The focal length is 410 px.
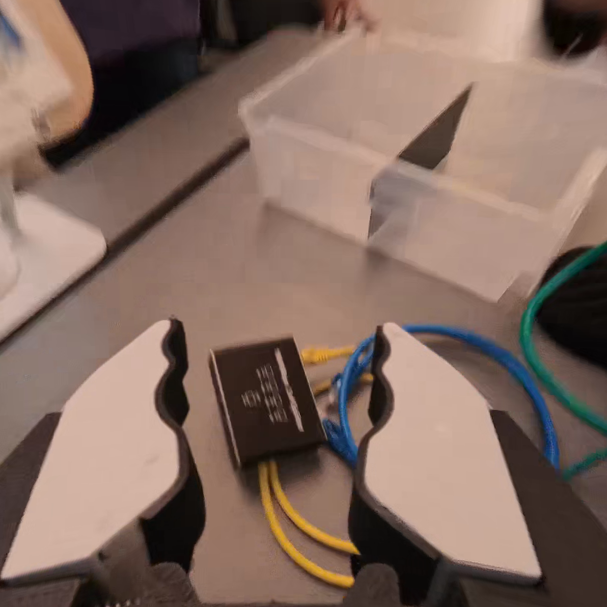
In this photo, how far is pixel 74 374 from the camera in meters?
0.330

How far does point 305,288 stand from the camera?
1.281 ft

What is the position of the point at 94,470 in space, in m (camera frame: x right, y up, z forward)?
(-0.039, -0.031, 0.071)

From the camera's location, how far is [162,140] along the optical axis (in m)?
0.561

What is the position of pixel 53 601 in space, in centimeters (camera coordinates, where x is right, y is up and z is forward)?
(-3.5, -4.2, 5.0)

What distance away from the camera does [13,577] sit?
2.08 inches

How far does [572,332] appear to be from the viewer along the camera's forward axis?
0.336 metres

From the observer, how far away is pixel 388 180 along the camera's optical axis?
1.147ft

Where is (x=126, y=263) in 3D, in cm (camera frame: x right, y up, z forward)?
(-18.1, 3.7, 41.4)

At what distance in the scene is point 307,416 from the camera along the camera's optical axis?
0.891ft

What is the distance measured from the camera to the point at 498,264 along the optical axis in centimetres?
34.5

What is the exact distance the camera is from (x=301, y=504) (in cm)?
26.4

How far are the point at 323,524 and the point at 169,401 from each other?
21.0 cm
